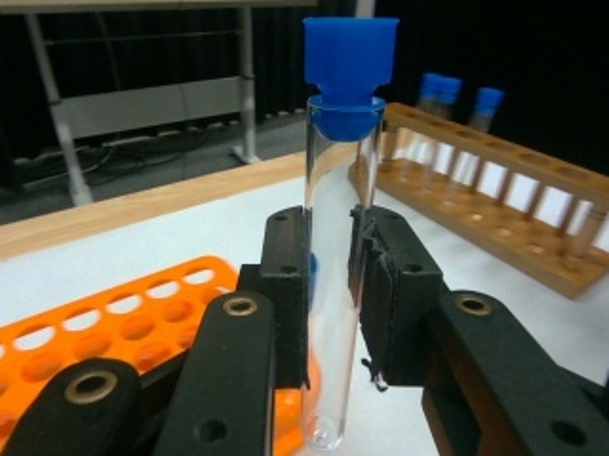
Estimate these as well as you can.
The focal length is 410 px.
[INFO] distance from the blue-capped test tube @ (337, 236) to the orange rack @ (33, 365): 18.2 cm
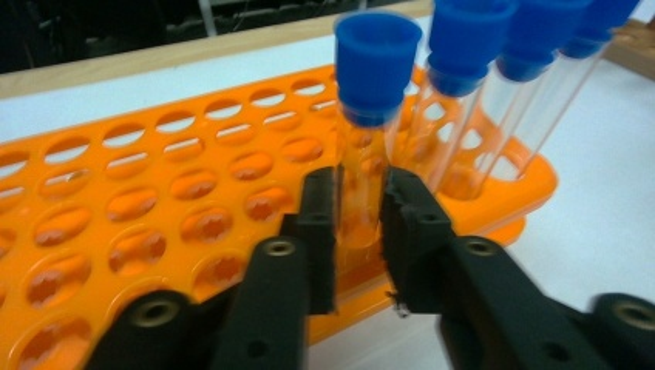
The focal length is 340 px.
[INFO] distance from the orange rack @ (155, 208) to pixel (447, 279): 10.0 cm
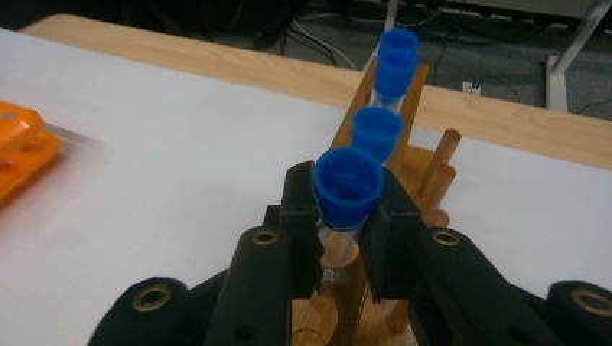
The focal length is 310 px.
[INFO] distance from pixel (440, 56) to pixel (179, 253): 159.1 cm
